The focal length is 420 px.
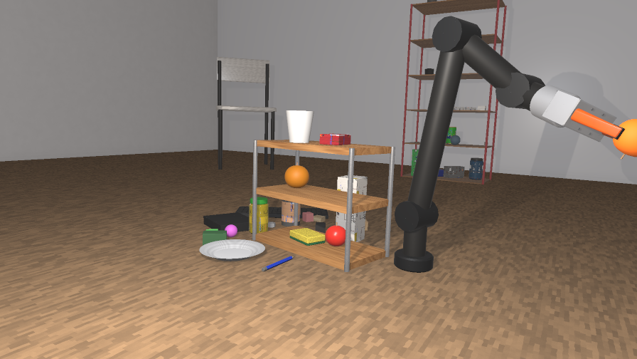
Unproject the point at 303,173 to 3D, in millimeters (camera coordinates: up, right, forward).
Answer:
(18, -46, 1264)

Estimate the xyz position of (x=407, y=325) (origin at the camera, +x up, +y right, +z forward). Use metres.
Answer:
(-0.269, 0.165, 0.776)

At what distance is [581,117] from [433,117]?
313 mm

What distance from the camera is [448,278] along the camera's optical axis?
1.023 metres

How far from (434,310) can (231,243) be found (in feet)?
2.003

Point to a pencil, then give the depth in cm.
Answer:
(276, 263), 106.4 cm

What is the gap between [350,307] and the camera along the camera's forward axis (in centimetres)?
84.3

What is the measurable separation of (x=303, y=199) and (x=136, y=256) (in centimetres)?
46.4

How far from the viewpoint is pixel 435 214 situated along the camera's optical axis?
1.070 meters

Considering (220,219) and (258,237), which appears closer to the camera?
(258,237)

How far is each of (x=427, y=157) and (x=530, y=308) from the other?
1.282ft

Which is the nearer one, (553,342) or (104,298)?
(553,342)

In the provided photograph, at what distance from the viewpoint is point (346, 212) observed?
1026mm

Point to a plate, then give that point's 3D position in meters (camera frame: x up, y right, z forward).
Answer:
(232, 249), at (-0.196, -0.242, 1.178)

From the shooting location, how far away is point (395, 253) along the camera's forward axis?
109.7 centimetres

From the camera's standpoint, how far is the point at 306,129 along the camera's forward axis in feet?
3.847

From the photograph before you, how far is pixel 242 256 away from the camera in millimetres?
1120

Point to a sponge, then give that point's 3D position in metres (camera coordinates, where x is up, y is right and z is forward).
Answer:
[307,236], at (-0.163, -0.031, 1.195)

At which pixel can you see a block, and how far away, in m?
(213, 236), 1.218 m

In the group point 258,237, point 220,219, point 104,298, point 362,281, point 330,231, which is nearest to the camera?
point 104,298

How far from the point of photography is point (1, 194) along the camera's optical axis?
6.185ft
